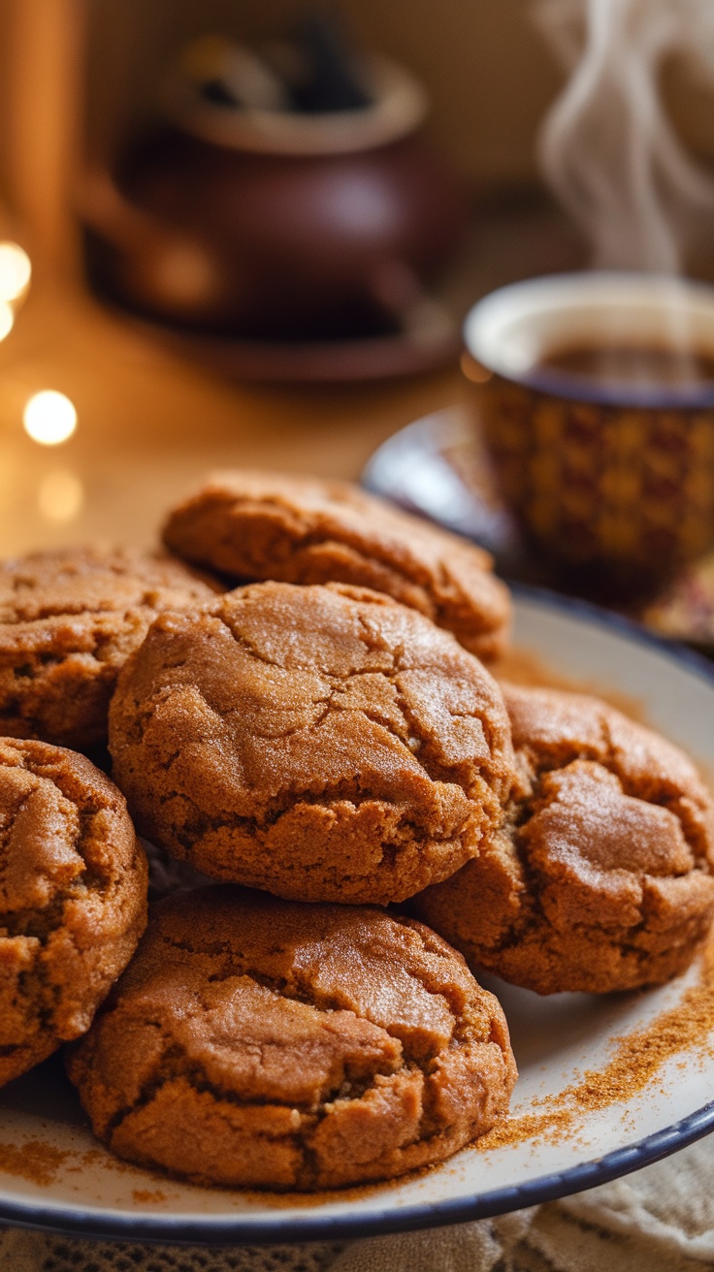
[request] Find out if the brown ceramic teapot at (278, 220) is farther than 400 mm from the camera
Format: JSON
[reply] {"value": true}
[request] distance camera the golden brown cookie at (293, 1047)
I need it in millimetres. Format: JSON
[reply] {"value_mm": 355}
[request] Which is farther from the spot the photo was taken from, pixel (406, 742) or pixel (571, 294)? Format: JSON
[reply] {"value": "pixel (571, 294)"}
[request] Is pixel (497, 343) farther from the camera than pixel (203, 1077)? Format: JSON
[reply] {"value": true}
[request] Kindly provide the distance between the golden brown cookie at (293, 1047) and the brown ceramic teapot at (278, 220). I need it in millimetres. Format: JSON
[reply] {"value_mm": 352}
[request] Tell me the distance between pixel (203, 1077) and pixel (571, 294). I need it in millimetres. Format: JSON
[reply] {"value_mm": 298}
